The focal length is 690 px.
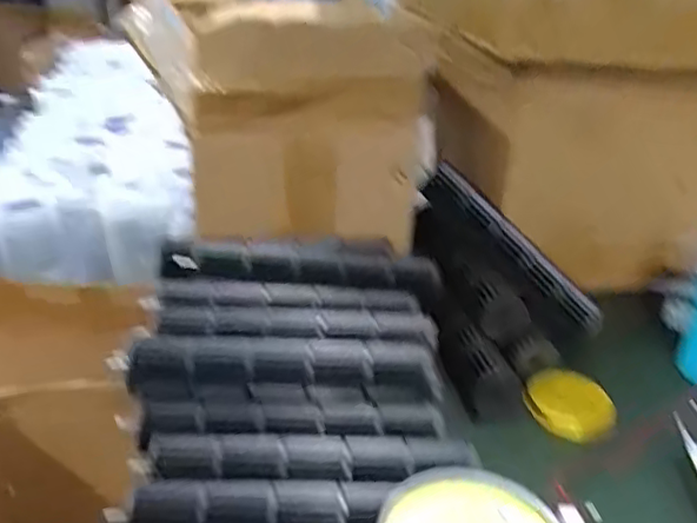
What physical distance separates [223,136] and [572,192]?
0.363 meters

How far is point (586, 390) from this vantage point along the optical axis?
24.34 inches

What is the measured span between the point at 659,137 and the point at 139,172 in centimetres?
110.6

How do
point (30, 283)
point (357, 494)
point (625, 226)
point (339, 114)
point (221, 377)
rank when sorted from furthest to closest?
point (30, 283) > point (625, 226) > point (339, 114) > point (221, 377) > point (357, 494)

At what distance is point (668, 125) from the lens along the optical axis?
0.697 m

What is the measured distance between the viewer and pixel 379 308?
599 millimetres

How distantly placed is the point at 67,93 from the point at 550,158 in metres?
1.622

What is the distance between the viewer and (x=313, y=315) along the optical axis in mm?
576

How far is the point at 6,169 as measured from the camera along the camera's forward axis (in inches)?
50.37

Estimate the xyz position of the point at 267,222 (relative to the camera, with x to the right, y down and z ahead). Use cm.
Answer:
(-9.0, -4.4, 77.2)

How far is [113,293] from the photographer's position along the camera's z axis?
3.950 feet

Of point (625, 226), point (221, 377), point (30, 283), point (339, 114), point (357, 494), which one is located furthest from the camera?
point (30, 283)

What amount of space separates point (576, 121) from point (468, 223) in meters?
0.144

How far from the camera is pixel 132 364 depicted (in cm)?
52.1

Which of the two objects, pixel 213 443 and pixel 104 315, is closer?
pixel 213 443

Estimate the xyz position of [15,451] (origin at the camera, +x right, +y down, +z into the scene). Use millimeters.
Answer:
(-469, 268, 976)

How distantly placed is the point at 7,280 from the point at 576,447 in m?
1.034

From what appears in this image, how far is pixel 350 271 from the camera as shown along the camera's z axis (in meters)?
0.652

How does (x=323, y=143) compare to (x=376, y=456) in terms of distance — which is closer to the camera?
(x=376, y=456)

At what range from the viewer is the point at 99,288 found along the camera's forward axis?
1.207m

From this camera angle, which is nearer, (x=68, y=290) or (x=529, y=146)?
(x=529, y=146)

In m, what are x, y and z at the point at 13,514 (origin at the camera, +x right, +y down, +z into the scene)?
(-0.489, 0.369, 1.011)

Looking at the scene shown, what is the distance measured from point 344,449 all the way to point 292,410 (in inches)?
2.64
